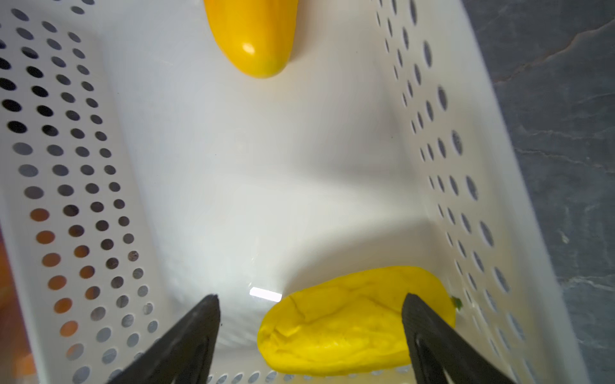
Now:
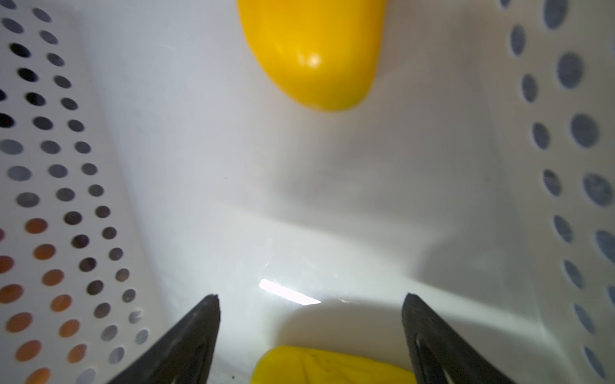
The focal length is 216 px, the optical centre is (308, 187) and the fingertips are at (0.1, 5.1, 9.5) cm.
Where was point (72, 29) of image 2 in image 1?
[97, 49]
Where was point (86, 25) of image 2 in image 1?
[109, 45]
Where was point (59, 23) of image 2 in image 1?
[87, 43]
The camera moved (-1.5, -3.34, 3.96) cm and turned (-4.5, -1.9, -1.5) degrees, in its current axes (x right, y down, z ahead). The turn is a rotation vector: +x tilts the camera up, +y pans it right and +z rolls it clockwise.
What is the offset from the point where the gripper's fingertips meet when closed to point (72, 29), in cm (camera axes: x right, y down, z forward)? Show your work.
Match in image 1: (97, 49)
Lens distortion: small
Without the rotation = (97, 49) rotated by (4.5, 1.9, 1.5) degrees = (103, 23)
Parallax in x = 103 - 72 = 31 px
Pixels from centre = 103 - 308 = -205 px
Depth = (focal length * move right - pixels from centre * move ahead) / parallax = (216 * (-1.5) - (-205) * 3.96) / 31 = (-324 - (-811.8)) / 31 = 487.8 / 31 = 15.7 cm
Right of the camera ≈ -17.2 cm
Down from the camera ≈ -10.7 cm
From the fingertips = (right, down, depth) - fingertips = (-17.2, -10.7, 15.7) - (0.1, 5.1, 9.5) = (-17.3, -15.8, 6.2) cm
Would the fingertips close on that exact spot? no
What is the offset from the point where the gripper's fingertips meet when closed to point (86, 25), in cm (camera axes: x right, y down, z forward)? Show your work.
Match in image 1: (109, 45)
Lens distortion: small
Without the rotation = (109, 45) rotated by (4.5, 1.9, 1.5) degrees = (115, 19)
Parallax in x = 115 - 86 = 29 px
Pixels from centre = 115 - 308 = -193 px
Depth = (focal length * move right - pixels from centre * move ahead) / parallax = (216 * (-1.5) - (-193) * 3.96) / 29 = (-324 - (-764.28)) / 29 = 440.28 / 29 = 15.2 cm
Right of the camera ≈ -15.7 cm
Down from the camera ≈ -10.6 cm
From the fingertips = (right, down, depth) - fingertips = (-15.7, -10.6, 15.2) - (0.1, 5.1, 9.5) = (-15.8, -15.7, 5.7) cm
Would the fingertips close on that exact spot? no
